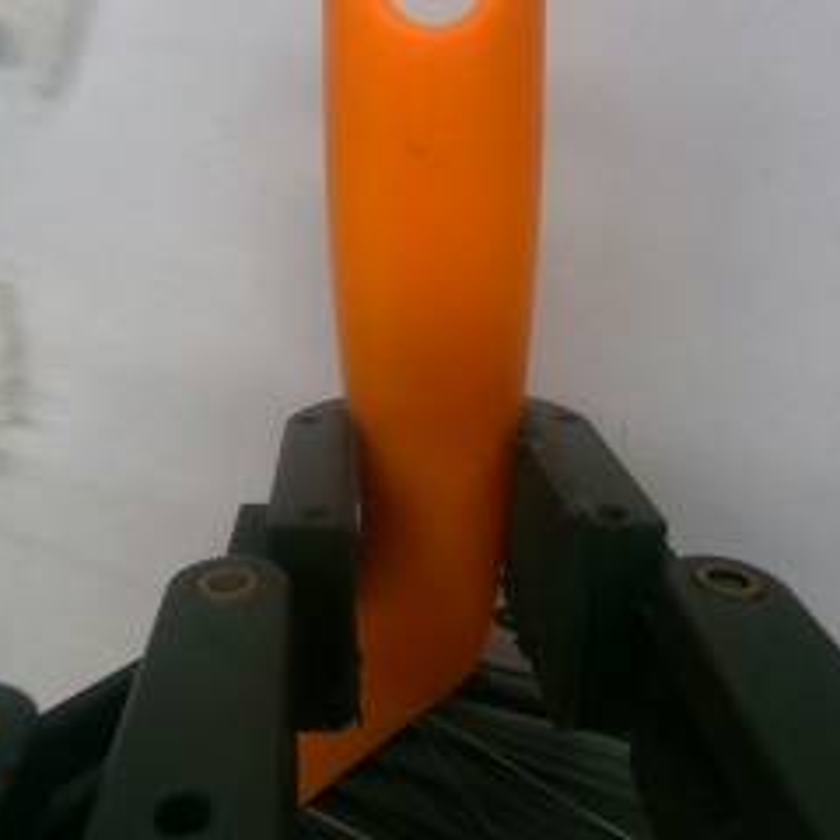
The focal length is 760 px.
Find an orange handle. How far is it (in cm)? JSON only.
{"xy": [432, 85], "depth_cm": 7.9}
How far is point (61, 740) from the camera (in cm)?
6.3
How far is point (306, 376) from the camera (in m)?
0.151
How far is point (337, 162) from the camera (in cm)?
8.6
